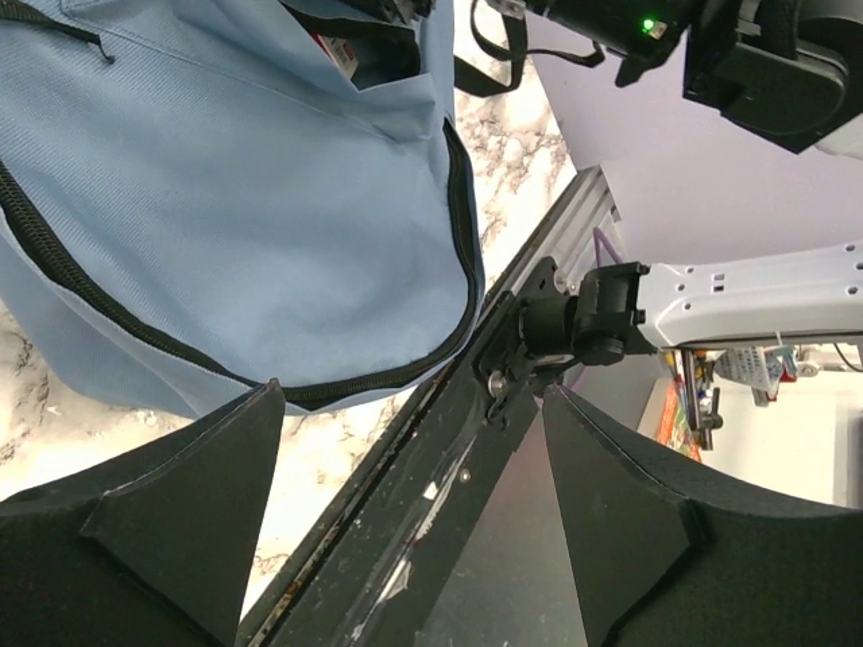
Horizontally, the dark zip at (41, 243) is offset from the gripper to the left.
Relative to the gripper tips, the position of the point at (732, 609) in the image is lower.
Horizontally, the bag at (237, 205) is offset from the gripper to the left.
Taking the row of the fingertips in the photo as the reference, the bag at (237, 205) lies above it.
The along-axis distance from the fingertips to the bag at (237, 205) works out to 14.8 cm.
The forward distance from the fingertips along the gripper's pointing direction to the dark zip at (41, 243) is 6.1 cm.
